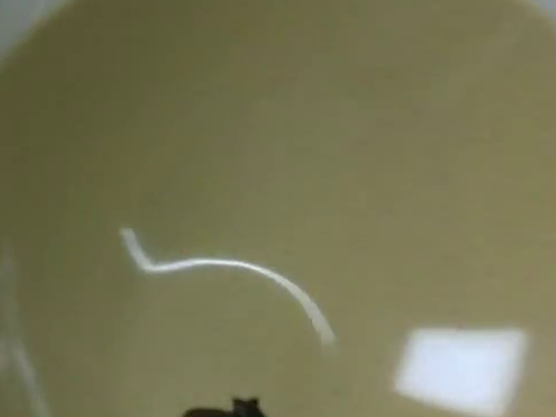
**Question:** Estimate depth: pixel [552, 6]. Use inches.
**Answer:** About 19 inches.

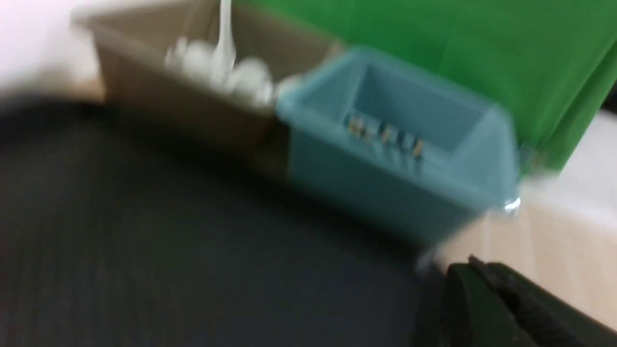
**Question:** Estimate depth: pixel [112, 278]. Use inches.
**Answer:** About 12 inches.

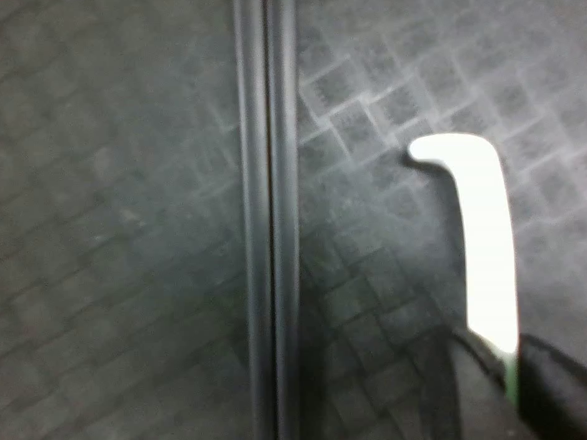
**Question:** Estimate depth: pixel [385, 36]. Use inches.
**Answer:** About 5 inches.

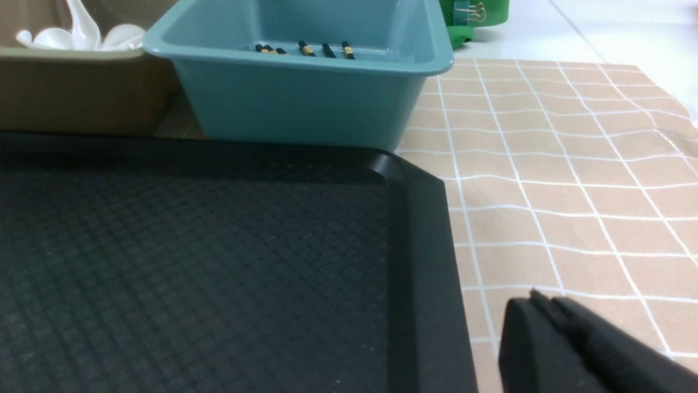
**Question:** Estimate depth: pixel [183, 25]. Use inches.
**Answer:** About 16 inches.

